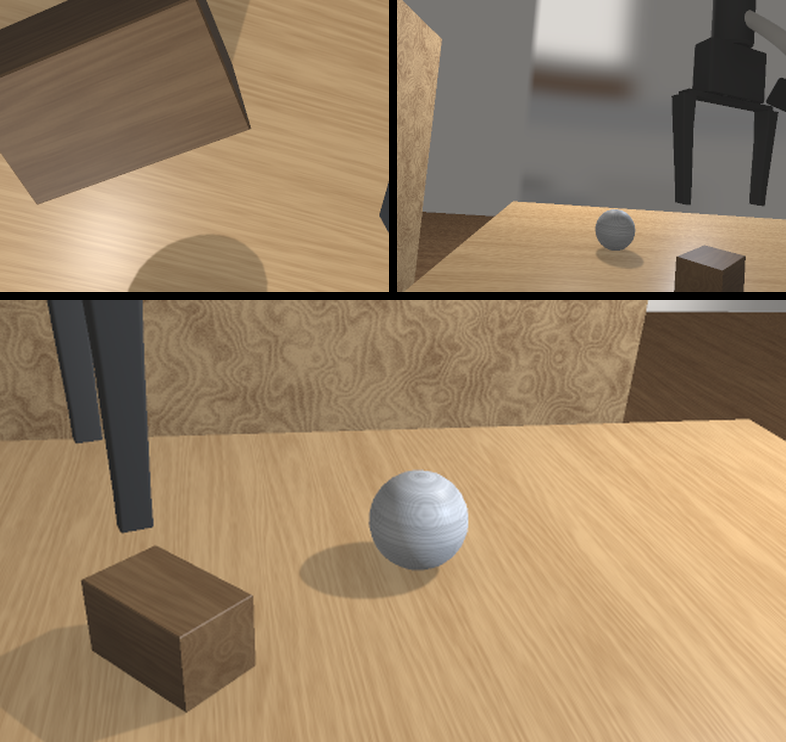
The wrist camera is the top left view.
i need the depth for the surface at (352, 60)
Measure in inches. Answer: 8.8 in.
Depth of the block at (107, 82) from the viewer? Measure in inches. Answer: 6.6 in.
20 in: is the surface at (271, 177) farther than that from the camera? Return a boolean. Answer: False
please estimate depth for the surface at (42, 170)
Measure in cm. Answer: 18.4 cm.
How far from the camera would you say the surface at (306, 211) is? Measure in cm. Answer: 26.7 cm.
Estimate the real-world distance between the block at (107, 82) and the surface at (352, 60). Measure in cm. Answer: 10.5 cm.
